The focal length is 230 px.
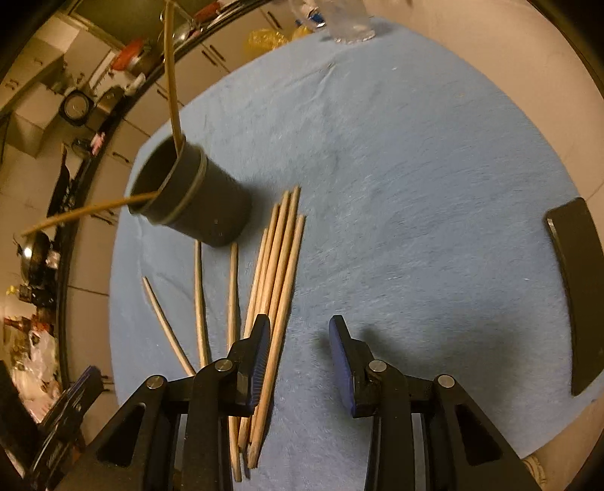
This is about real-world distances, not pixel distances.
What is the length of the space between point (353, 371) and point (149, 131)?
1.781 meters

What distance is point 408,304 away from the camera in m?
0.145

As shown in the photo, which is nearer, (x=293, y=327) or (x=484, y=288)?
(x=484, y=288)

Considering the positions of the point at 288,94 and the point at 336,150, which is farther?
the point at 288,94

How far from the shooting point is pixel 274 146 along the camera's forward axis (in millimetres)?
239

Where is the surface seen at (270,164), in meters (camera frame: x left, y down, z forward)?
(0.029, -0.103, 0.232)

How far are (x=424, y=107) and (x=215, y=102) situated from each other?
0.368 metres

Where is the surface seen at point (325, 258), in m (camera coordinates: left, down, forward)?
(-0.022, -0.002, 0.180)

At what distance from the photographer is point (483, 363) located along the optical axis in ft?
0.356

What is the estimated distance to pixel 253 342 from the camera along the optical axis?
3.88 inches

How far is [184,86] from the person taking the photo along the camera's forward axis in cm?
96.9

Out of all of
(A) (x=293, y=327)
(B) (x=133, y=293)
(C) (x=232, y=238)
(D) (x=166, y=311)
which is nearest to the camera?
(A) (x=293, y=327)

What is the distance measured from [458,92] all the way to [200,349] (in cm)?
39.0

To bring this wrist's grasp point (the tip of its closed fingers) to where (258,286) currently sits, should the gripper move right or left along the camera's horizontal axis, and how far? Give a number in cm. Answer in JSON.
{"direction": "left", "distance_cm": 3.4}

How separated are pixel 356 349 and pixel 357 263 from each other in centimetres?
8.5

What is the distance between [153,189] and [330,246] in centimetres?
17.2

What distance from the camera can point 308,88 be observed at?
0.247m

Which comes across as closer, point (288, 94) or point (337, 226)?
point (337, 226)

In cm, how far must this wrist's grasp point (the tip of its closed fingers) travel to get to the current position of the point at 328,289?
5.0

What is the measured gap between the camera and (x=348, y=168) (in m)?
0.191

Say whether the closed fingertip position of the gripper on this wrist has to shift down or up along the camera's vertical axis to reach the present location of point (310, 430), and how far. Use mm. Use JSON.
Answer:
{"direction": "down", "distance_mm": 96}

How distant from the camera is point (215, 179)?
0.177m

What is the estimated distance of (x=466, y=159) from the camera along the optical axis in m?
0.145

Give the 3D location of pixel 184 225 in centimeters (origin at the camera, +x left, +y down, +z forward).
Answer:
(9.7, -3.0, 18.0)

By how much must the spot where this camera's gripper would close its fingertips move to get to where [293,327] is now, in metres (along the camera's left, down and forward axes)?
(0.004, 0.015, 0.046)

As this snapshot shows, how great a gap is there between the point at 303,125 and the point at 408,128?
0.116m

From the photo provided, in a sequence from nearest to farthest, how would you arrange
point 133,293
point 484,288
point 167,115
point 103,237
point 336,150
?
point 484,288
point 336,150
point 133,293
point 103,237
point 167,115
